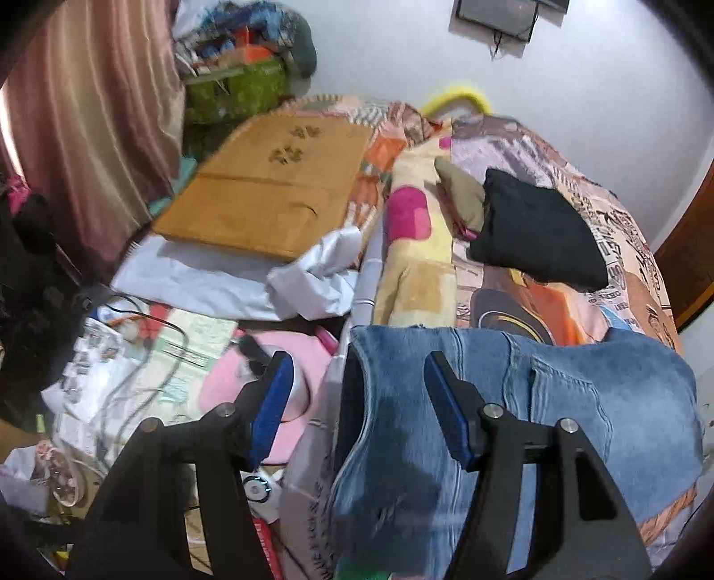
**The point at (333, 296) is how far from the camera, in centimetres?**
34.7 cm

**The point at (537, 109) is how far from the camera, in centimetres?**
105.5 cm

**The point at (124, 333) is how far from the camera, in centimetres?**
35.1 cm

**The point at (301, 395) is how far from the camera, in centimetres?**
29.0 cm

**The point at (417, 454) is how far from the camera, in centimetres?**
13.4 cm

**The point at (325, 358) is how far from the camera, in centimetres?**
33.6 cm

